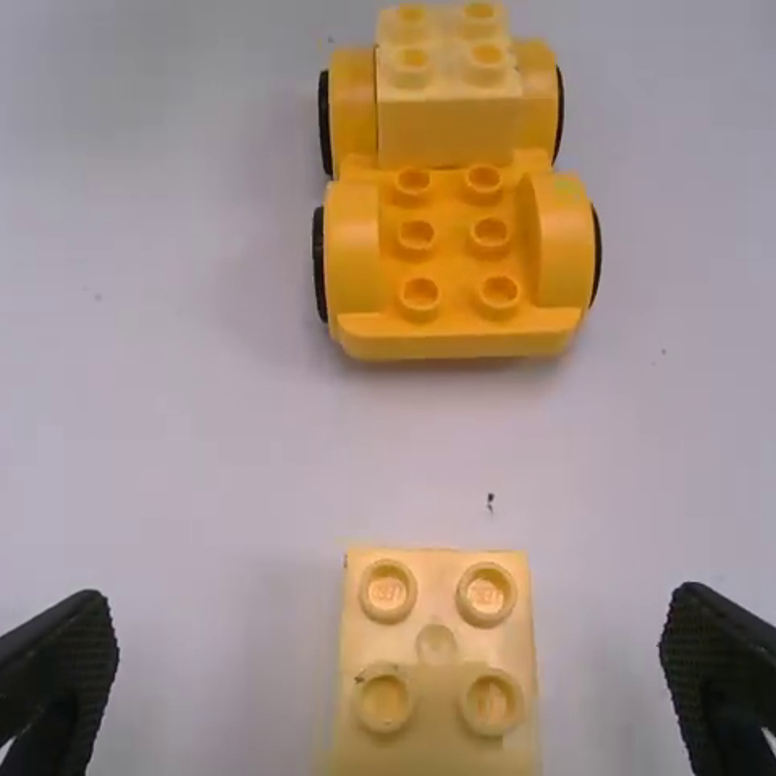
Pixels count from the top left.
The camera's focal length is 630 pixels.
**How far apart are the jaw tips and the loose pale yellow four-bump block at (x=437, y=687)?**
1.5 cm

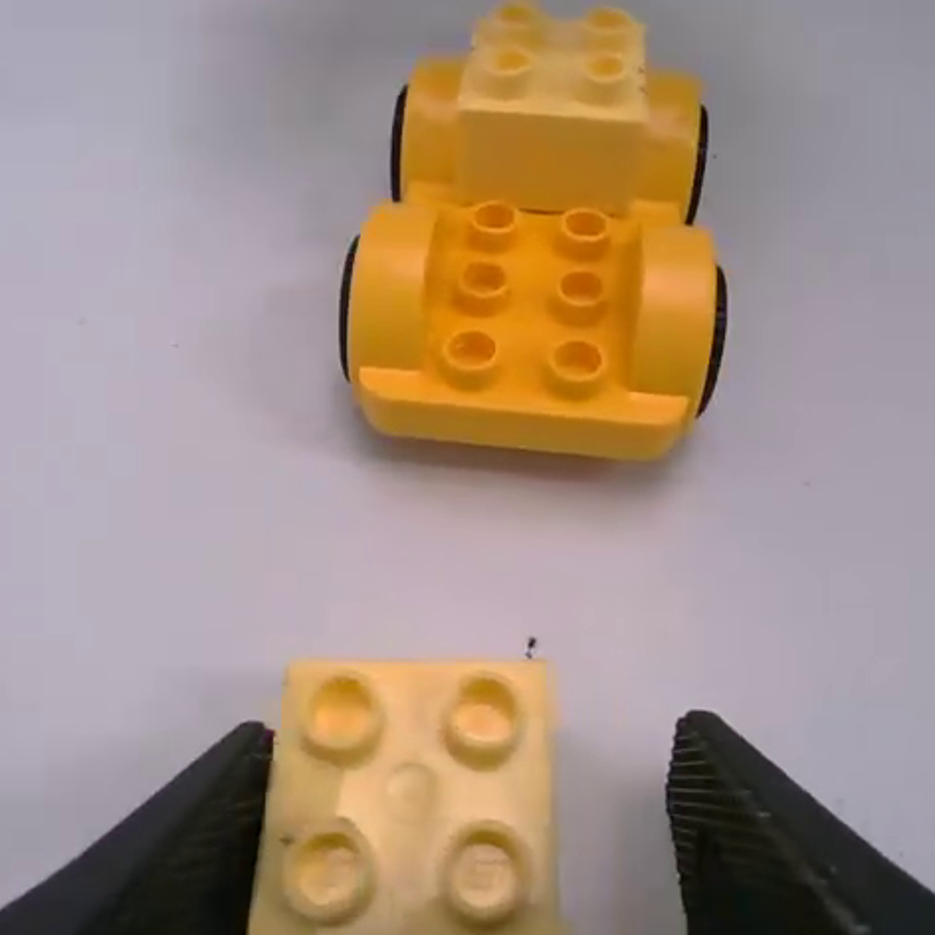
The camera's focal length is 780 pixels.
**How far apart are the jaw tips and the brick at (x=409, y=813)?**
1.3 cm

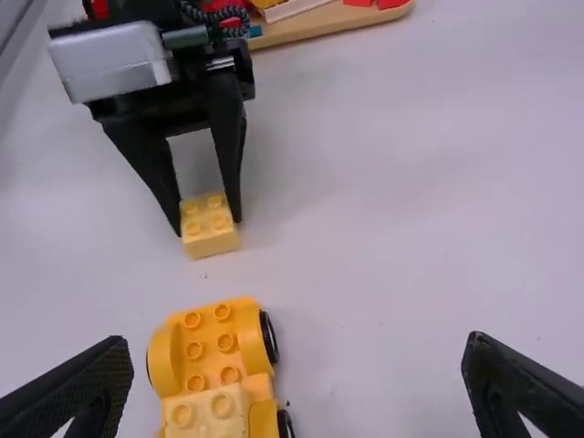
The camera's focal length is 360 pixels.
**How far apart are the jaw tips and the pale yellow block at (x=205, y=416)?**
7.3 cm

